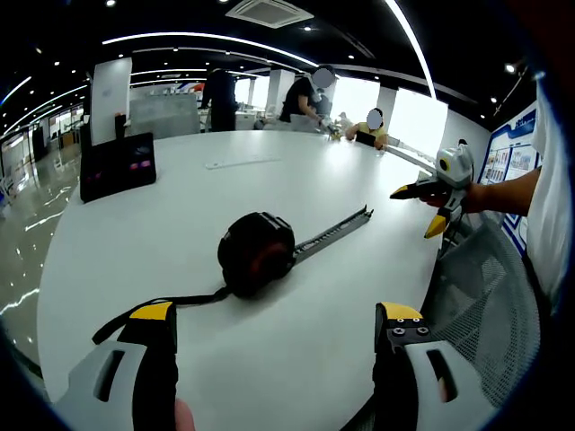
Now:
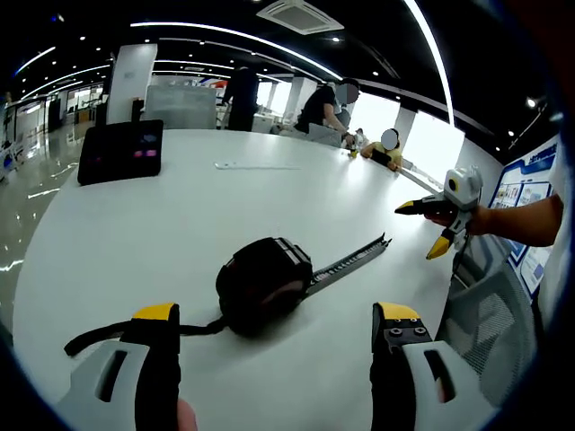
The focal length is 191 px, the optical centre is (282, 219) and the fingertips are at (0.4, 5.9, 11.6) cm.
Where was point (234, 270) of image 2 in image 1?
[231, 242]
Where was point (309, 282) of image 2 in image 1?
[294, 247]
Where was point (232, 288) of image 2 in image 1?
[230, 255]
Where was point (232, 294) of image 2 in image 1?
[231, 260]
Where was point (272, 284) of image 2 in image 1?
[261, 248]
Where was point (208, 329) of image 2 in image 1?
[216, 297]
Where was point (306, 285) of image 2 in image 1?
[291, 250]
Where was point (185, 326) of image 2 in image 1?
[197, 296]
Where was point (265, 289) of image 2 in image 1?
[256, 252]
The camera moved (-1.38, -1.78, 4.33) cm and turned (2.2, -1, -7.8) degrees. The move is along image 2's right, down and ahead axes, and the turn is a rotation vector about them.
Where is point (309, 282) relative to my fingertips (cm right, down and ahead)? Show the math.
Match in image 1: (294, 247)
Lens distortion: too large to triangulate
Estimated depth: about 16.8 cm
Right of the camera: about 2.5 cm
Down from the camera: about 5.8 cm
Offset = (right, down, depth) - fingertips = (2.5, 5.8, 16.8) - (0.4, 5.9, 11.6) = (2.1, -0.1, 5.2) cm
Between the fingers? no
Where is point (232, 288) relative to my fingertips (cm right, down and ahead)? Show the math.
Match in image 1: (230, 255)
Lens distortion: too large to triangulate
Estimated depth: about 13.5 cm
Right of the camera: about -3.8 cm
Down from the camera: about 5.3 cm
Offset = (right, down, depth) - fingertips = (-3.8, 5.3, 13.5) - (0.4, 5.9, 11.6) = (-4.2, -0.6, 1.9) cm
Between the fingers? no
